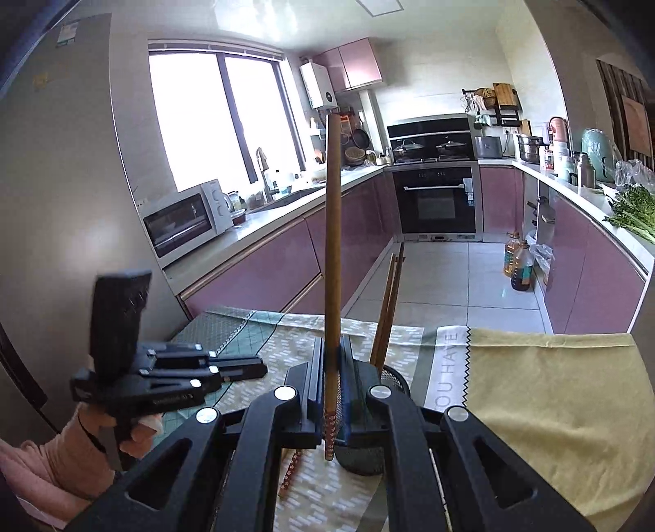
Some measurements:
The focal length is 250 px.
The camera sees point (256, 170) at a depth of 1.77 m.
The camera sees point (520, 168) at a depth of 1.35 m.
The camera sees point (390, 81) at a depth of 2.04 m.
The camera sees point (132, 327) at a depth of 0.16 m.
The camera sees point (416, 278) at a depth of 1.89 m.
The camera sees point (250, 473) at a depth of 0.05 m.
